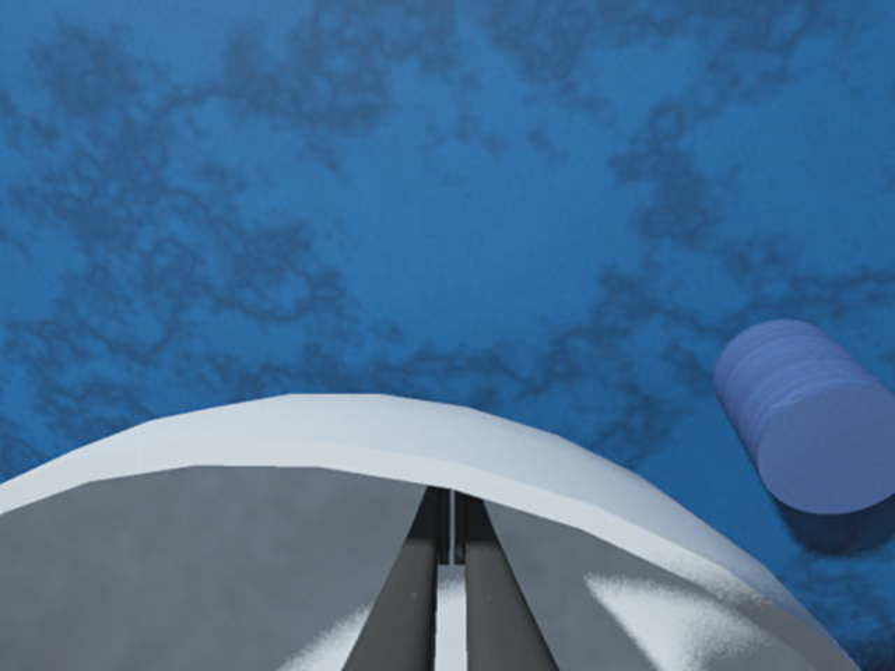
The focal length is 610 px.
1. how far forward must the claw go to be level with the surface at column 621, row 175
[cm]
about 1.3 cm
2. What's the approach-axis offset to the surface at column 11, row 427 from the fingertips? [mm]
about 24 mm
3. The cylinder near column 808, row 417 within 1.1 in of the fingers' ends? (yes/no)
no
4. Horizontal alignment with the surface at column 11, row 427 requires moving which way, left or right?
left
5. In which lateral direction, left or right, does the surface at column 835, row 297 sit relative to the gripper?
right
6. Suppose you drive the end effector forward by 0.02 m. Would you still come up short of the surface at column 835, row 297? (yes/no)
no
